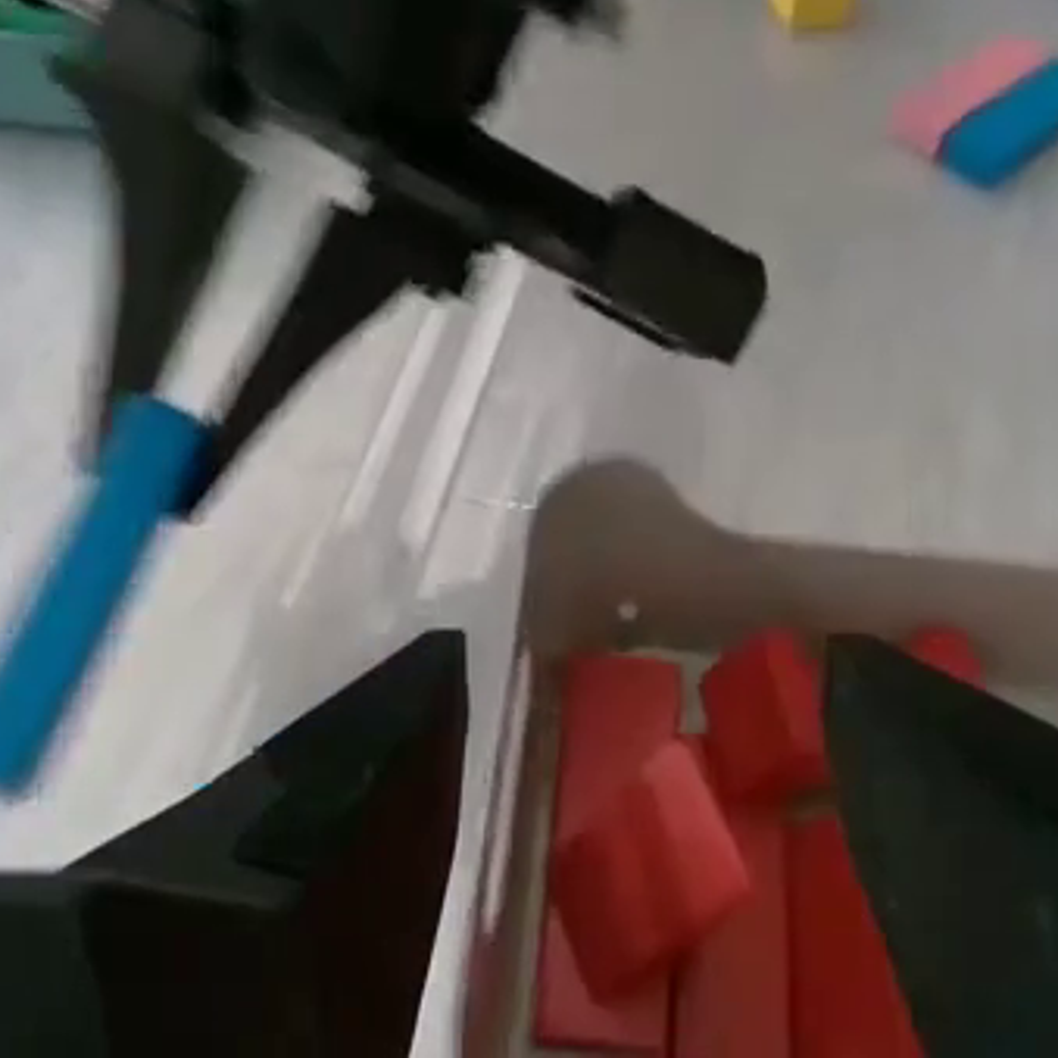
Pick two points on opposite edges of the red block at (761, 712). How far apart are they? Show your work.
Real size ≈ 4.1 cm
Opposite edges: (752, 636), (773, 804)
Size in pixels = √((773 - 752)² + (804 - 636)²) = 169 px
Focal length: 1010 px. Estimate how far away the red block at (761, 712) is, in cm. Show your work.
Depth = focal length × real size / size in pixels = 1010 × 4.1 / 169 = 24.5 cm
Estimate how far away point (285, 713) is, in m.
0.28
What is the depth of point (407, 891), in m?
0.08
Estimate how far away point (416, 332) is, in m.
0.36
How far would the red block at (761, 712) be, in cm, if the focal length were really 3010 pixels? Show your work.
Depth = focal length × real size / size in pixels = 3010 × 4.1 / 169 = 73.0 cm
